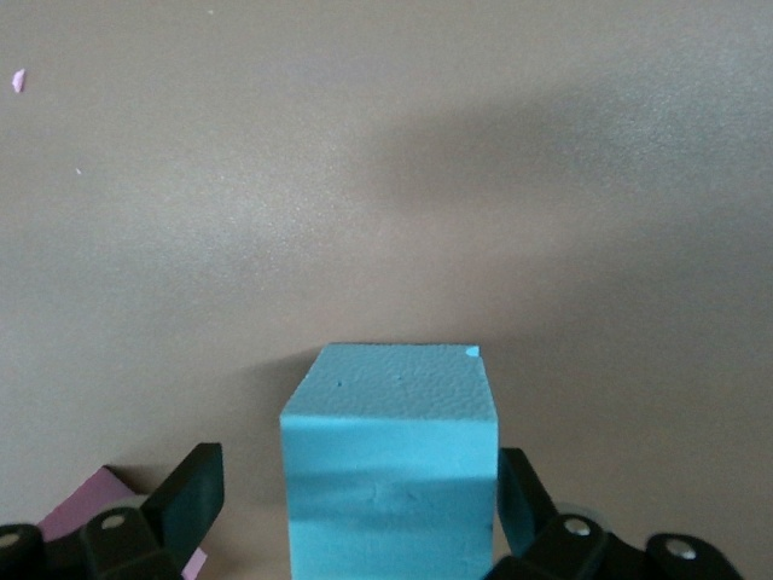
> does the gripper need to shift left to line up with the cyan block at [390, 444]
no
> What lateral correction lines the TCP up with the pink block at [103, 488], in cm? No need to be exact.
11 centimeters to the left
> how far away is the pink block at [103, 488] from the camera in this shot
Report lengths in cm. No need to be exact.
20 centimeters
